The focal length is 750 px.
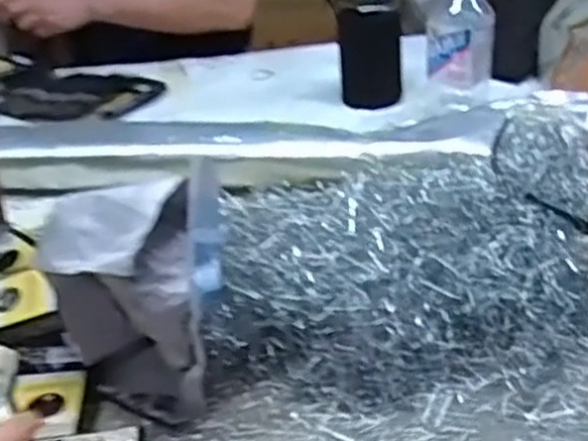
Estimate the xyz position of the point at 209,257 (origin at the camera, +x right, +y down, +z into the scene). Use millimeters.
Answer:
(-53, 23, 482)

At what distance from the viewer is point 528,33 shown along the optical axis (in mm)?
1136

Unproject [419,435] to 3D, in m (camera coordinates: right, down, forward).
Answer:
(0.084, 0.144, 0.501)

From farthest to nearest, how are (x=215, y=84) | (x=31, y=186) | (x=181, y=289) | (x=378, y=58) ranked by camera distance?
1. (x=215, y=84)
2. (x=378, y=58)
3. (x=31, y=186)
4. (x=181, y=289)

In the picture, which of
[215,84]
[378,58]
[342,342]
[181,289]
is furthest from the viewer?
[215,84]

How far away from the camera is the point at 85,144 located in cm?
81.8

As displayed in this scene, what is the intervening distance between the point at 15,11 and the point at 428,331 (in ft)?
2.863

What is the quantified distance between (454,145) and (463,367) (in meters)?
0.259

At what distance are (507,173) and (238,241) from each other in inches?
8.14

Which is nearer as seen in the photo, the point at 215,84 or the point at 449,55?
the point at 449,55

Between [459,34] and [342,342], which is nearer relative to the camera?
[342,342]

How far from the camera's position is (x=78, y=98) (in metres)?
0.973

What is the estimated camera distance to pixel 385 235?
1.735 feet

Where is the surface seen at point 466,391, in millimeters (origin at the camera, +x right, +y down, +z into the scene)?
(122, 122, 527)

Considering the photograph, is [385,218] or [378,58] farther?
[378,58]

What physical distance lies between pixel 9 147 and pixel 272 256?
411 millimetres

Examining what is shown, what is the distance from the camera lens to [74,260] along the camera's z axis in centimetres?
49.3

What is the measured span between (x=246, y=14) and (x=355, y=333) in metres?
0.790

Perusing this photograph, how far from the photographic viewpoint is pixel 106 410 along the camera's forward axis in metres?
0.543

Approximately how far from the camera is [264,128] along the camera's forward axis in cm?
82.5

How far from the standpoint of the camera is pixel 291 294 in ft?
1.743

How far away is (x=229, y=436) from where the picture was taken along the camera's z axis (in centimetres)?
51.8

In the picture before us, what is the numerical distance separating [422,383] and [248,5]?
2.680ft
